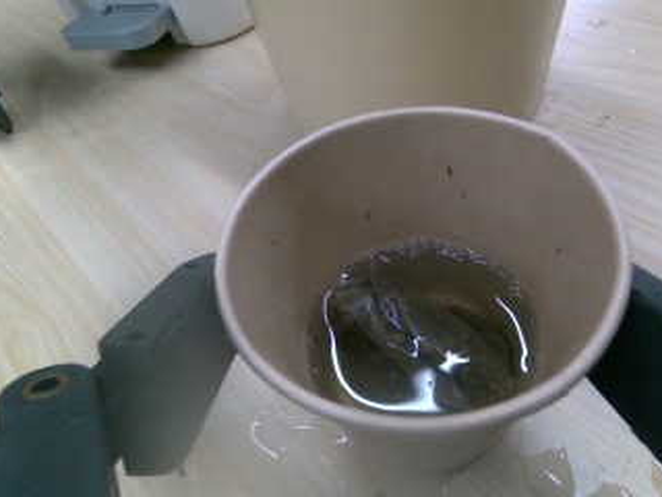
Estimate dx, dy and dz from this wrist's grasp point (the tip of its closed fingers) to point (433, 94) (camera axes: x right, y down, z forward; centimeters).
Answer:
(2.5, -6.8, 6.5)

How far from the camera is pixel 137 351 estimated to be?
0.064m

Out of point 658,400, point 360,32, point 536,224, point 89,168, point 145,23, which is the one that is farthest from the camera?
point 145,23

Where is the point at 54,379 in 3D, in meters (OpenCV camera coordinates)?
(-0.038, 0.018, 0.065)

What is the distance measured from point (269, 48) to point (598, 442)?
19.8cm

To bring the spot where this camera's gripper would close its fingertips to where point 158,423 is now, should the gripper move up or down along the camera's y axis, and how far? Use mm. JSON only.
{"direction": "down", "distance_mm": 20}

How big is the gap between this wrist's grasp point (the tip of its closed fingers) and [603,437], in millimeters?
82

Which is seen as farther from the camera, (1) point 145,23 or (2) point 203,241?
(1) point 145,23

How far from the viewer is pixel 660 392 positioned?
66 mm

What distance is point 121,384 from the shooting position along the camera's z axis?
6.6 centimetres

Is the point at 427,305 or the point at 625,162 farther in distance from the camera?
the point at 625,162

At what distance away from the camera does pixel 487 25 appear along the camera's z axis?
158 millimetres

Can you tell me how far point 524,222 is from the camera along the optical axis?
0.091m

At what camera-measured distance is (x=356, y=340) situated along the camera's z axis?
0.102 m

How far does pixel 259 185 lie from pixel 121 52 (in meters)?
0.315

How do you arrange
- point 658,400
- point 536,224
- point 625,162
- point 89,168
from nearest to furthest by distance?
point 658,400 → point 536,224 → point 625,162 → point 89,168

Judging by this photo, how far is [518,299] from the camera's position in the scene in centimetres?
9.8

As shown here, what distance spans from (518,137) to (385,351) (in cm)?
5.2

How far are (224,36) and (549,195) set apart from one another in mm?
290

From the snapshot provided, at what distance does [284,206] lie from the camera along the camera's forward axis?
0.103m

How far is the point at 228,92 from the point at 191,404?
0.238 meters

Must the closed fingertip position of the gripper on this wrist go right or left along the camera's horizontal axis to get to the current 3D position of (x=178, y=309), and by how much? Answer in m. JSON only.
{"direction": "left", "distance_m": 0.040}

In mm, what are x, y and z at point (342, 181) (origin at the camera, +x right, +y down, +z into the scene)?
(3, -17, 112)

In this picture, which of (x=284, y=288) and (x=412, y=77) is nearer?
(x=284, y=288)

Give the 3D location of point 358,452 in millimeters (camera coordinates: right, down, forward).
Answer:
(9, 63, 138)

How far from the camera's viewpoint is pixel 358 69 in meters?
0.176

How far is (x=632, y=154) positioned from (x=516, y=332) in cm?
14.3
